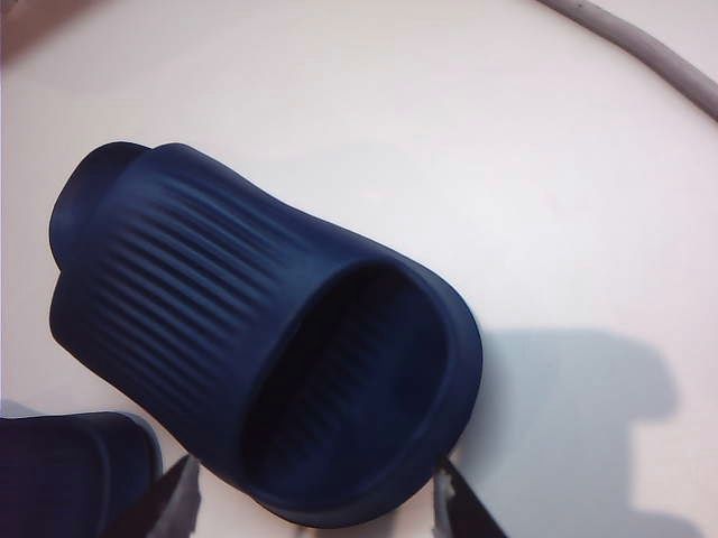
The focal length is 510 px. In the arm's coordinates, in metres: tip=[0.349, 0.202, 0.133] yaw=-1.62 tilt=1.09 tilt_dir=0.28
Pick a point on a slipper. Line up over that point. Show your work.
Slipper: pixel (307, 359)
Spot straight below the gripper: (488, 489)
Error right in the image ≈ -0.057 m
Error up in the image ≈ 0.043 m
Image right, in the arm's axes = (cos(yaw), sin(yaw)) = (cos(-1.62), sin(-1.62)) = (-0.049, -0.999)
Image up, in the arm's axes = (-sin(yaw), cos(yaw)) = (0.999, -0.049)
Move = error right · image right + error up · image up = -0.057 · (-0.049, -0.999) + 0.043 · (0.999, -0.049) = (0.046, 0.055) m
Goal = tip + move = (0.349, 0.202) + (0.046, 0.055) = (0.395, 0.257) m
Distance to move = √(0.046² + 0.055²) = 0.072 m
Lined up before moving (within 0.02 m)? 0.072 ≥ 0.02, so no
